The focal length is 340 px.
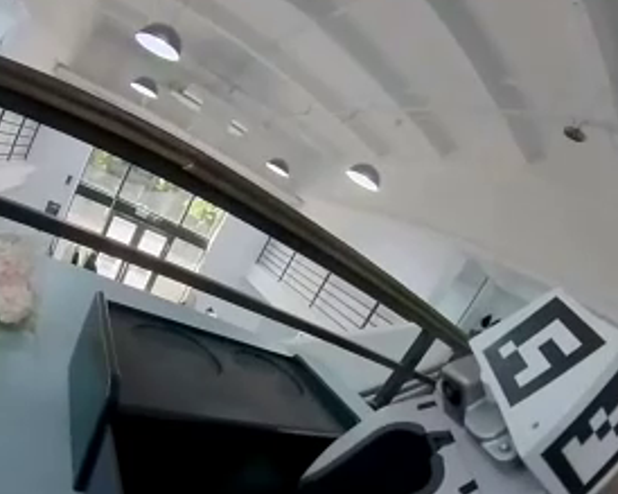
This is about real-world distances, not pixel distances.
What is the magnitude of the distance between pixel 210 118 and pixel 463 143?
4102 mm

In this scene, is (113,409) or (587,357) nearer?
(587,357)

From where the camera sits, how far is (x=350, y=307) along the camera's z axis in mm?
5707

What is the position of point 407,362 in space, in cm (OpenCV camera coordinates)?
(36.2, 39.8, 115.9)

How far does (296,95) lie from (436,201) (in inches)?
109.10

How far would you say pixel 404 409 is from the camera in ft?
0.685

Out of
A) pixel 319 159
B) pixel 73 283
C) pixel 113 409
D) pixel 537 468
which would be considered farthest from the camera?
pixel 319 159

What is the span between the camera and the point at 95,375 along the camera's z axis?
0.174 metres

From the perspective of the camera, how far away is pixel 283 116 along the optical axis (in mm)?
6300

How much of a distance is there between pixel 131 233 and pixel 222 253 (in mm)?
1661

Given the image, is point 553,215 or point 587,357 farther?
point 553,215

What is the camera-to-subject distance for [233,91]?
5.852 m

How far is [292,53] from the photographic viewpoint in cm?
486.4

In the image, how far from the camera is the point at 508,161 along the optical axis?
15.422 ft

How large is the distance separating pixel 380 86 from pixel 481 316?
13.405 feet

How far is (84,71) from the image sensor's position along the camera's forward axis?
4.863 meters

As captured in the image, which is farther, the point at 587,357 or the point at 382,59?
the point at 382,59

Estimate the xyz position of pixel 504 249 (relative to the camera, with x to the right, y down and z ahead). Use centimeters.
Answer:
(261.0, -8.7, 441.6)

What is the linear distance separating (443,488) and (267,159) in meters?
7.009

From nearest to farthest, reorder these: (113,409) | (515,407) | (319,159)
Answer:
(515,407), (113,409), (319,159)

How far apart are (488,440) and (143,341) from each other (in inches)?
9.53

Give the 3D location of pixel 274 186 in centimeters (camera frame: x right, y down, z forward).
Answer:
(-68.7, -123.6, 706.7)

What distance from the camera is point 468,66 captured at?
3717mm
